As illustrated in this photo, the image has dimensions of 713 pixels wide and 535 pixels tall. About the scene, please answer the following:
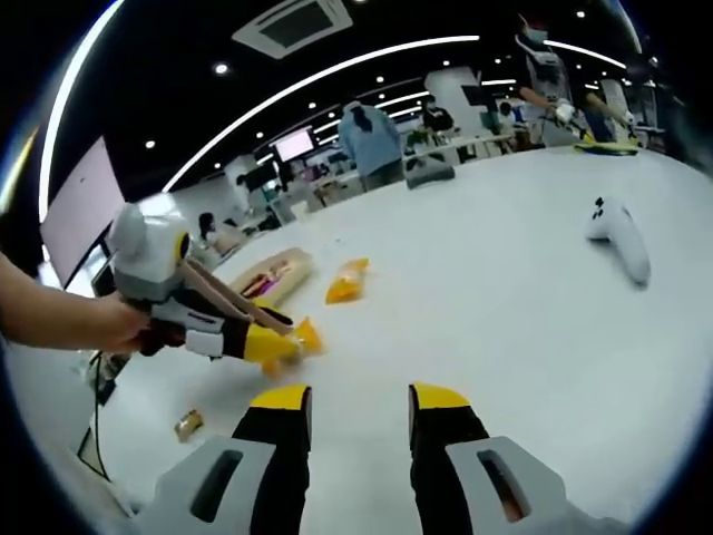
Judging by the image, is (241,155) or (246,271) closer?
(246,271)

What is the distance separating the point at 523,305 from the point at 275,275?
40.4cm

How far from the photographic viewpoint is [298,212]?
0.919m

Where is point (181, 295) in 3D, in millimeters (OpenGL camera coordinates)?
(-161, -18, -165)

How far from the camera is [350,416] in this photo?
0.469ft

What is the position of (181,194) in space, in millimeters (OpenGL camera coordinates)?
(-3989, 1815, -3866)

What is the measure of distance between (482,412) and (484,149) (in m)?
3.975

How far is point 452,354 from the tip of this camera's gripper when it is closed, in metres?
0.062

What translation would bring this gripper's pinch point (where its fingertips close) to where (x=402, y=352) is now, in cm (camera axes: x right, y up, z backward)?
(2.2, -0.5, -5.1)

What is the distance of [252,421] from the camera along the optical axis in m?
0.067

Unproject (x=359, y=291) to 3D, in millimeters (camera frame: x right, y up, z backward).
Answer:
(-2, -19, -287)

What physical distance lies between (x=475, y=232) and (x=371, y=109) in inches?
78.90

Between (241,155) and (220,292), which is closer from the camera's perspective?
(220,292)

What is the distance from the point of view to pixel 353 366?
18.5 cm

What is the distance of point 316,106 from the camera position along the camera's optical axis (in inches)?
165.71

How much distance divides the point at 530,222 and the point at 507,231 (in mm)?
45

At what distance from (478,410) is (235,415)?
0.674 ft

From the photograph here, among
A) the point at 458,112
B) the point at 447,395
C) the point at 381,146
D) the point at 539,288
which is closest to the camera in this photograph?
the point at 447,395

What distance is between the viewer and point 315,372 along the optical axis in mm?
193

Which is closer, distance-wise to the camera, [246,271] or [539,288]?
[539,288]

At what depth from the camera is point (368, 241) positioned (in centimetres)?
43.5

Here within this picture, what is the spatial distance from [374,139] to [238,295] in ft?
6.538

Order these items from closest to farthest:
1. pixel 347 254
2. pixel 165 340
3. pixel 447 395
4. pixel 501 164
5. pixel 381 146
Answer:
pixel 447 395, pixel 165 340, pixel 347 254, pixel 501 164, pixel 381 146

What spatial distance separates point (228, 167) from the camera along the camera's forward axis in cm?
438.2

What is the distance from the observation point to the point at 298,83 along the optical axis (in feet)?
8.923

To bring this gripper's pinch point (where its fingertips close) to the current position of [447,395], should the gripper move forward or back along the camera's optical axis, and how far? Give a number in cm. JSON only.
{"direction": "back", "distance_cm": 4.1}

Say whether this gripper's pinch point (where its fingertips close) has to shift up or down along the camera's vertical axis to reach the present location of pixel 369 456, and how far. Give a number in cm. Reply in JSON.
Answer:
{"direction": "down", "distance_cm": 5.3}
